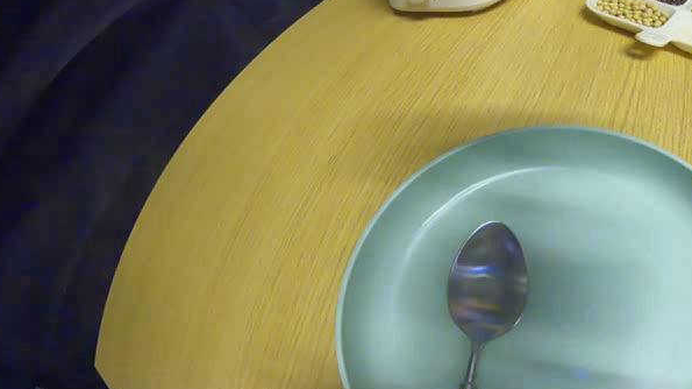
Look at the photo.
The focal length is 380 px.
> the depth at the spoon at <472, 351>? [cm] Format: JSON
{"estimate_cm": 14.7}
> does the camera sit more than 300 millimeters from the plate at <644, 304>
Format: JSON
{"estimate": false}
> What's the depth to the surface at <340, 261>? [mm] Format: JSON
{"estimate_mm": 220}
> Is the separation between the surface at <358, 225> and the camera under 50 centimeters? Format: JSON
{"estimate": true}
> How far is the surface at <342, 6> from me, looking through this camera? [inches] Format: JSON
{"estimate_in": 19.5}
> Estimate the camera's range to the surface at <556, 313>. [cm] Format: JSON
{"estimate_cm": 14.0}
